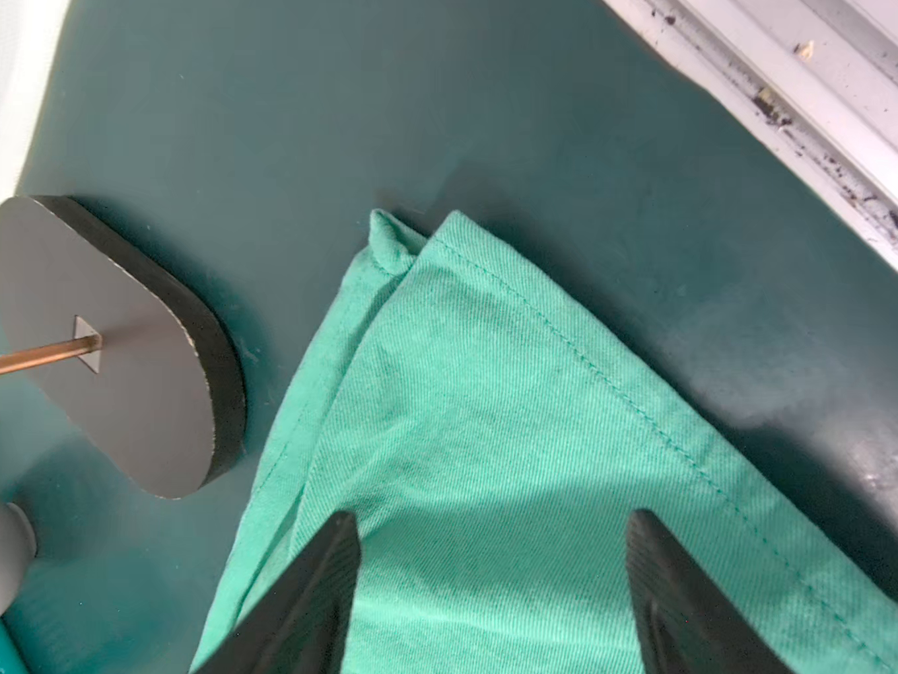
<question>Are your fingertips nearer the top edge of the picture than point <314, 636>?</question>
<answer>yes</answer>
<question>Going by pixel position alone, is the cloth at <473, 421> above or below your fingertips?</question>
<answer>above</answer>
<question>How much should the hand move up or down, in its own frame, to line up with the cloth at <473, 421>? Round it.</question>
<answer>down by 0.04 m</answer>
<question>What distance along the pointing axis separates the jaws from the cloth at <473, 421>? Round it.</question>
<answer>around 0.08 m</answer>
